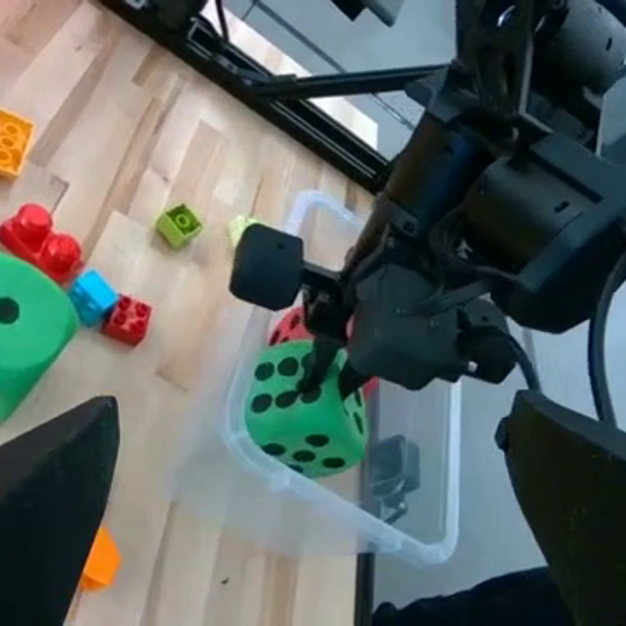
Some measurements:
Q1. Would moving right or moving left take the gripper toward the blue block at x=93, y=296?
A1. left

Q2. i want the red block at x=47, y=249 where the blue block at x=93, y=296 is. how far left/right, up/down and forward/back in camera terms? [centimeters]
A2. 3.5 to the right, 3.6 down, 0.0 forward

